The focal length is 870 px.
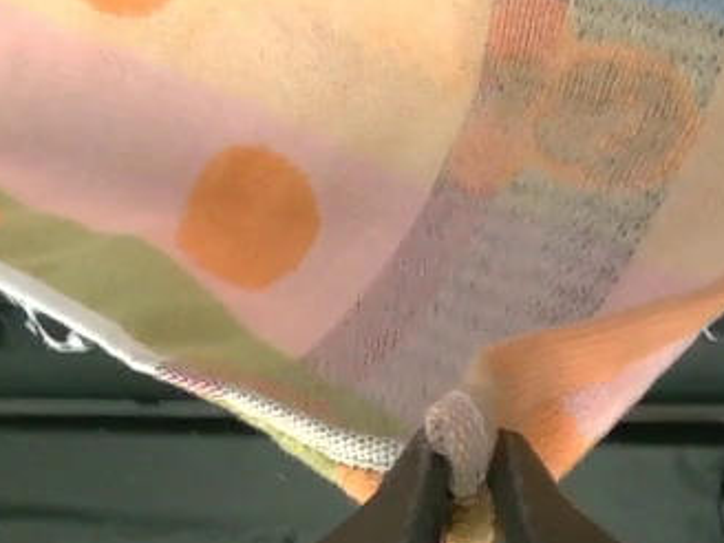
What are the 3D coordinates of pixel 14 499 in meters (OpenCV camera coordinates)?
(-0.167, 0.112, 0.435)

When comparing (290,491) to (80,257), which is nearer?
(80,257)

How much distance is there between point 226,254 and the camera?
0.860 feet

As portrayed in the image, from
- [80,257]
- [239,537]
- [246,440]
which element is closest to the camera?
[80,257]

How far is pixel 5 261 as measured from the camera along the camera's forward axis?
262mm

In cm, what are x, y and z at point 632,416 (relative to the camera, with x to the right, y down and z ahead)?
(9.3, 5.0, 28.6)

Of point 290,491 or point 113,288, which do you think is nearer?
point 113,288

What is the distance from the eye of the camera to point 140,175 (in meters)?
0.277

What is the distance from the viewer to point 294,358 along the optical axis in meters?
0.238

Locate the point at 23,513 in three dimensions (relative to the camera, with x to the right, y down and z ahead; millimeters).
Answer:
(-165, 119, 438)

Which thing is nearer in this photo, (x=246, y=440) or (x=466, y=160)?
(x=466, y=160)

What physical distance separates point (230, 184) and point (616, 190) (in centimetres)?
11.4

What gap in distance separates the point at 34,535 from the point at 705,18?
1.292ft

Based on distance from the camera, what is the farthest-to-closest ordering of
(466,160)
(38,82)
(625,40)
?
(38,82), (466,160), (625,40)

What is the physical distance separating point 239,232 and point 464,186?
69mm

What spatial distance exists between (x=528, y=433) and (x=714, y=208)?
0.103 metres

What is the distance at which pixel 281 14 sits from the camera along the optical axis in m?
0.250

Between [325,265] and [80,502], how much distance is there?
232mm

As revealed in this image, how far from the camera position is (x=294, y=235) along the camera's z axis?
258mm

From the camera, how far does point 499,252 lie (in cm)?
23.4

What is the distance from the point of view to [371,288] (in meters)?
0.244

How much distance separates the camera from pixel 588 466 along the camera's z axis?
29.7 centimetres

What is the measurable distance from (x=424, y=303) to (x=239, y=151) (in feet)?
0.248
